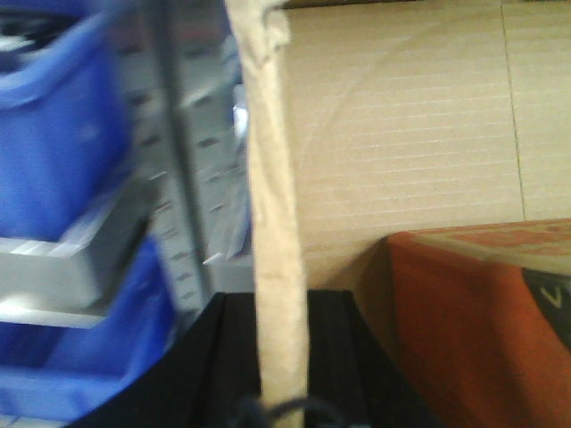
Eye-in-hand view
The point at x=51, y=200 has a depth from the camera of 39.8 cm.
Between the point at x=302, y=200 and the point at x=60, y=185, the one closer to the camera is the point at x=302, y=200.
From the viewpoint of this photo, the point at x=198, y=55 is 36.9 cm away.
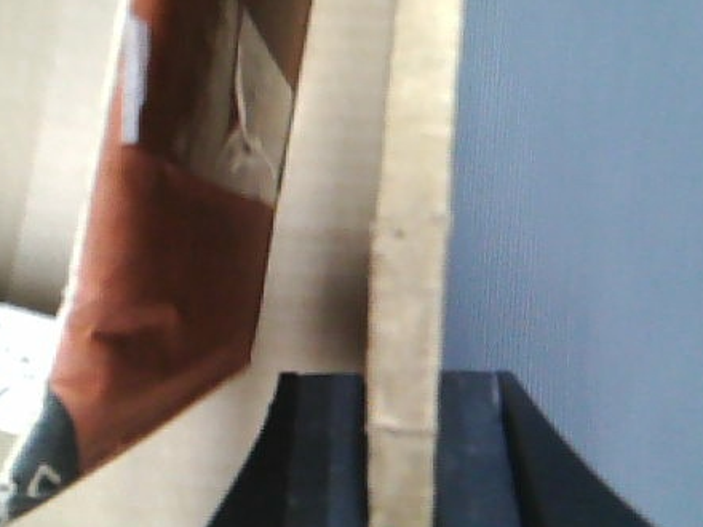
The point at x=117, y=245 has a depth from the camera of 12.8 cm.
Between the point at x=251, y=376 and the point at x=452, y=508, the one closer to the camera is the point at x=452, y=508.
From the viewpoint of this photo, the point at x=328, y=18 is 26.4 cm away.
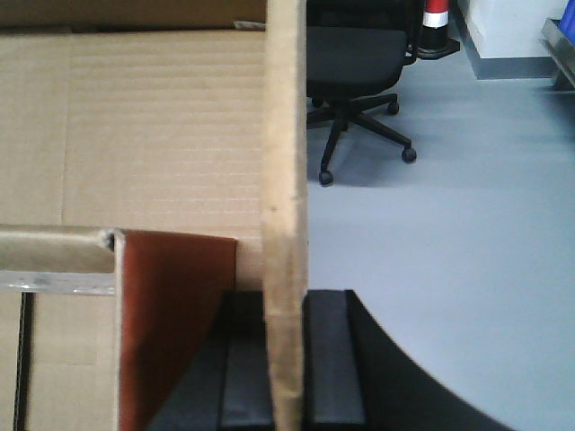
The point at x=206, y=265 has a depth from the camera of 20.8 cm.
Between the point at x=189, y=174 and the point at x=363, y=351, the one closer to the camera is the point at x=363, y=351.
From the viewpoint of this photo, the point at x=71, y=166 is 29.6 cm away.
